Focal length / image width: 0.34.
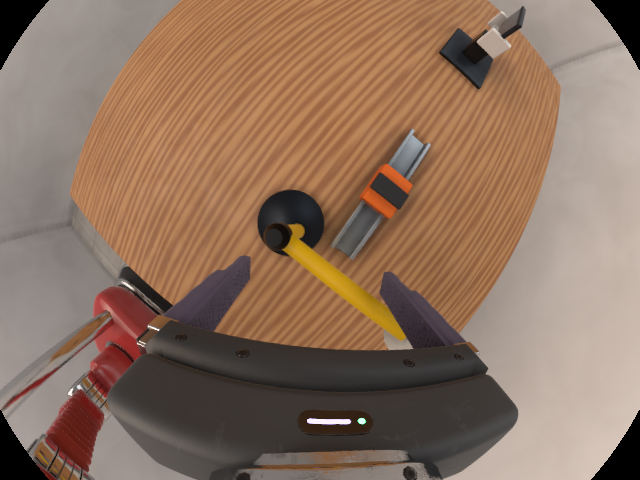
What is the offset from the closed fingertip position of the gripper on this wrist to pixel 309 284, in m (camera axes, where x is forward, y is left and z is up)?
(0.205, 0.017, -0.050)

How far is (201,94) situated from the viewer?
0.33 meters

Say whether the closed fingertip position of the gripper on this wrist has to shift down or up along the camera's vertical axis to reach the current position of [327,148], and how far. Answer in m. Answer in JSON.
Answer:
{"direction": "up", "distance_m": 0.197}

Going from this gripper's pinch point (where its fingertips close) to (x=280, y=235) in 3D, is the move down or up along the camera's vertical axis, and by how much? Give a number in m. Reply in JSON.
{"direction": "up", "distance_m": 0.039}

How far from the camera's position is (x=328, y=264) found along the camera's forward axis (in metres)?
0.24

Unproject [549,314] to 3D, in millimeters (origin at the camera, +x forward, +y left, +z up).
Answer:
(414, -786, -255)

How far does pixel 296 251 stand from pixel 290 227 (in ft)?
0.16

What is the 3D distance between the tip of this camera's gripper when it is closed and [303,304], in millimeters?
234

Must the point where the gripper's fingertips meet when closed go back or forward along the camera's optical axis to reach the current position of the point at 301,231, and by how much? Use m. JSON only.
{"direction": "forward", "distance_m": 0.127}

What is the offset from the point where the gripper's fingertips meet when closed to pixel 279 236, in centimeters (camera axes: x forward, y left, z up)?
(2.7, 4.1, 3.8)

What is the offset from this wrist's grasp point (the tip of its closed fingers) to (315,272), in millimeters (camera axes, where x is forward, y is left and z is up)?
(30, 2, -1)

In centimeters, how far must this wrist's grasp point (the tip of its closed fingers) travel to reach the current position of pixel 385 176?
20.6

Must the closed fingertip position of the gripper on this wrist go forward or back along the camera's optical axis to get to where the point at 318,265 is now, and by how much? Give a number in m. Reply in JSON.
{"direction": "forward", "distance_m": 0.029}

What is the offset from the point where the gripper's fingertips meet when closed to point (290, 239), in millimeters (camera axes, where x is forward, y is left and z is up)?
(40, 30, 35)

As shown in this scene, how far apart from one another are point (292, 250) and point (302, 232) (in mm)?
99

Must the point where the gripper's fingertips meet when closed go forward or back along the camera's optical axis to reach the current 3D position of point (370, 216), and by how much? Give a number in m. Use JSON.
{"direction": "forward", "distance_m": 0.172}

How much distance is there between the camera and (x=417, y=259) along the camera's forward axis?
0.41 metres

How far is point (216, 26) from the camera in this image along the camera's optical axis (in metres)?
0.29

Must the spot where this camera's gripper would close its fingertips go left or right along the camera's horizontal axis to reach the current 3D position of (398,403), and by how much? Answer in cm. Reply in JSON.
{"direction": "right", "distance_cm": 2.5}

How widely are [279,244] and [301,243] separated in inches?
1.03
